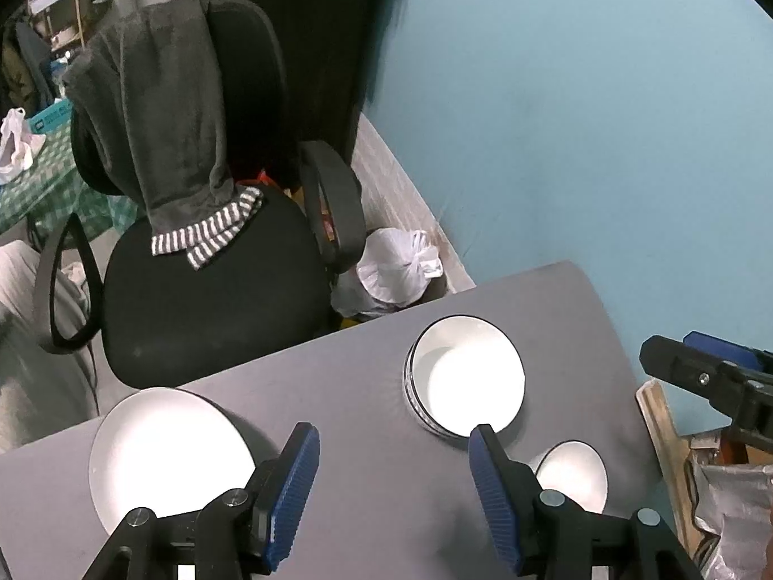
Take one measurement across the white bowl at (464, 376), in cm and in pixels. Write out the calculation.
Actual span ≈ 11.4 cm
Opposite edges: (464, 315), (464, 436)
Apparent span = 436 - 315 = 121 px
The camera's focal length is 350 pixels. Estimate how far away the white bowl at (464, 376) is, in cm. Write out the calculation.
Distance from the camera = focal length × actual span / apparent span = 350 × 11.4 / 121 = 33.0 cm
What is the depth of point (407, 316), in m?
0.360
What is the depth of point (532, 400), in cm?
35.9
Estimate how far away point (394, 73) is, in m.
0.655
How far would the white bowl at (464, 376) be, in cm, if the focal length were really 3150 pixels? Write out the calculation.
Distance from the camera = focal length × actual span / apparent span = 3150 × 11.4 / 121 = 296.8 cm
